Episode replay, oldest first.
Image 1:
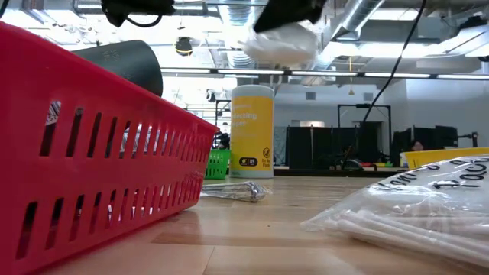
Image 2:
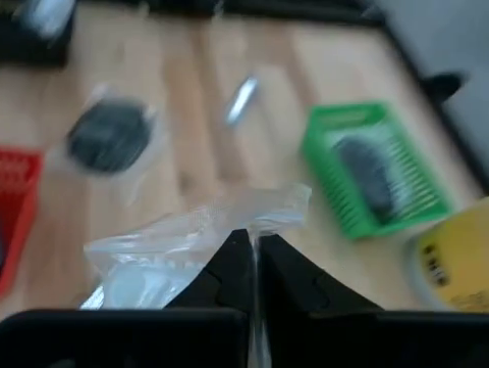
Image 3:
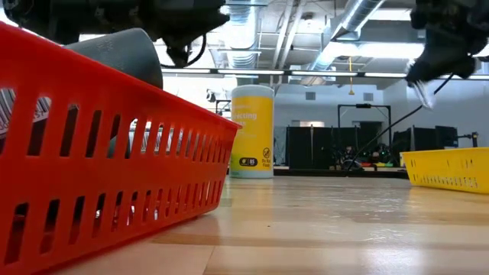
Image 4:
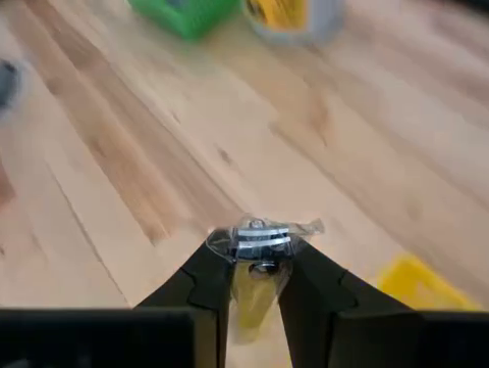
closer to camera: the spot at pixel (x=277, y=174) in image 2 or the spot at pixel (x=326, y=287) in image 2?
The spot at pixel (x=326, y=287) in image 2.

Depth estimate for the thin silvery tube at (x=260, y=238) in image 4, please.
About 9.6 cm.

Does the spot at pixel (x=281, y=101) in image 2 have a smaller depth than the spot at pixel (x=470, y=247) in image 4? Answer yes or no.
No.

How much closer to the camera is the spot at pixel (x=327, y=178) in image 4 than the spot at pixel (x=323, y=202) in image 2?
8.2 cm.

